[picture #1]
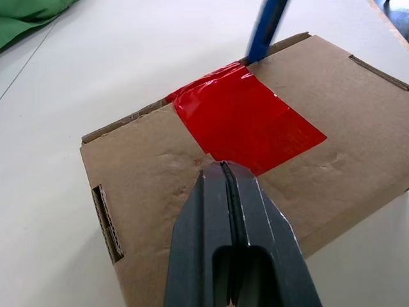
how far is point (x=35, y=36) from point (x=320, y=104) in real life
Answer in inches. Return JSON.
{"answer_in": 16.0}
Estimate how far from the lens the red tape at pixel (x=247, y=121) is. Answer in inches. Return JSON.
{"answer_in": 4.8}
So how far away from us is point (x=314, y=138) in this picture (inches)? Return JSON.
{"answer_in": 4.4}
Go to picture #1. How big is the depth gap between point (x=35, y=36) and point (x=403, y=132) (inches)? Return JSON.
{"answer_in": 9.8}
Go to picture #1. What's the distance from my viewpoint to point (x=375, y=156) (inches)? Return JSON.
{"answer_in": 4.1}
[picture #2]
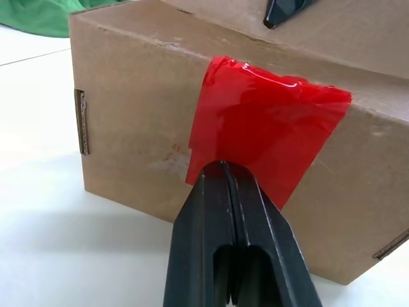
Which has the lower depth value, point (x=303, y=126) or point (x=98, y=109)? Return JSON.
{"answer": "point (x=303, y=126)"}
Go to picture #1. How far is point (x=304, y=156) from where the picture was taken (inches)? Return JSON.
{"answer_in": 4.2}
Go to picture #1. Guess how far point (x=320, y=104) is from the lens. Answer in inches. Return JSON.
{"answer_in": 4.8}
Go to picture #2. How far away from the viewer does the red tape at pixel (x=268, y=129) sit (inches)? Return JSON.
{"answer_in": 3.3}
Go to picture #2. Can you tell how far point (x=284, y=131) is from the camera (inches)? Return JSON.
{"answer_in": 3.2}
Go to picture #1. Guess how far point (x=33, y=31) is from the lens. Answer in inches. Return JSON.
{"answer_in": 14.4}
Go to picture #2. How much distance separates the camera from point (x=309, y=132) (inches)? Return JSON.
{"answer_in": 3.1}
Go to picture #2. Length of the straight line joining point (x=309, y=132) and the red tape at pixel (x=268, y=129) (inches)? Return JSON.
{"answer_in": 0.5}
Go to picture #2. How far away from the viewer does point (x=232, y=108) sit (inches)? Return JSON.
{"answer_in": 3.3}
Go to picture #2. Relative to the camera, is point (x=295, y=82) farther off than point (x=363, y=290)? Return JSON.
{"answer": false}
